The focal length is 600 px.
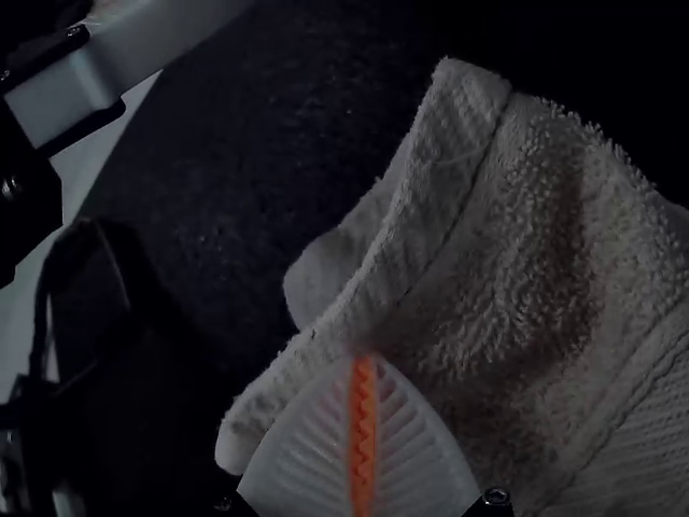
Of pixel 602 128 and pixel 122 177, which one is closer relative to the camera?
pixel 602 128

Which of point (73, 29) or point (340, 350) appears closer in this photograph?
point (73, 29)

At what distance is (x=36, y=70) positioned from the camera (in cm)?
9.0

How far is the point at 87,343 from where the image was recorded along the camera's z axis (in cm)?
35.4

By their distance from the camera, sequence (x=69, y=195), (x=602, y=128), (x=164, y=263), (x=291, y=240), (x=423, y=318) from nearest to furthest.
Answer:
(x=423, y=318), (x=602, y=128), (x=291, y=240), (x=164, y=263), (x=69, y=195)

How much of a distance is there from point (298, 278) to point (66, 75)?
69mm

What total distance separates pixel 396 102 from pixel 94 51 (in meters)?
0.138

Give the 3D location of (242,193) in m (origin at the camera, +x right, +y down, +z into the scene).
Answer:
(-0.050, -0.035, 0.267)

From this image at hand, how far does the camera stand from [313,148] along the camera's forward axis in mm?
240

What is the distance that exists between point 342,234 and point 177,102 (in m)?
0.268

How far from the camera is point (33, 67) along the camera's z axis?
0.294 ft

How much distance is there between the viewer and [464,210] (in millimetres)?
109

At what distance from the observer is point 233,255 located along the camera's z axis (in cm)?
25.9

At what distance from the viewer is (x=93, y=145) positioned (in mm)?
460

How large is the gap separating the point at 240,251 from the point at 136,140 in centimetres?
18.4

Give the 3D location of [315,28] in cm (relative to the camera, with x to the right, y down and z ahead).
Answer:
(-1.8, -11.6, 26.6)

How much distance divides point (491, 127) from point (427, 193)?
0.68 inches

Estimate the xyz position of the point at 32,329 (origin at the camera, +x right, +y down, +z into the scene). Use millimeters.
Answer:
(-291, 54, 466)

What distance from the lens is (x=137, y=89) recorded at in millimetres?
418

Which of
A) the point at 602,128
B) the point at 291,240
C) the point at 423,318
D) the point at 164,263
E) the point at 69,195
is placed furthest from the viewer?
the point at 69,195

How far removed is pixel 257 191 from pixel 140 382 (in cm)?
12.3

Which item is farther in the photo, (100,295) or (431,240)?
(100,295)

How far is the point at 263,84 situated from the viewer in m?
0.283
